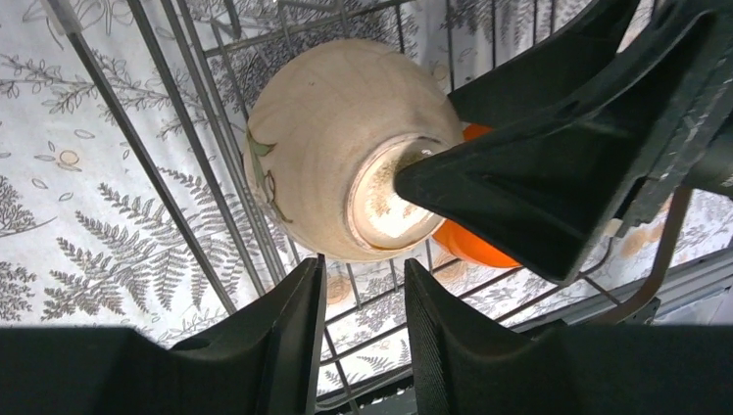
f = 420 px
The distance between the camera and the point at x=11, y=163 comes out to 0.20m.
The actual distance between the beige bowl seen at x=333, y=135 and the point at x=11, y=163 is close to 0.16m.
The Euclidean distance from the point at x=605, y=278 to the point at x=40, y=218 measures 0.53m.
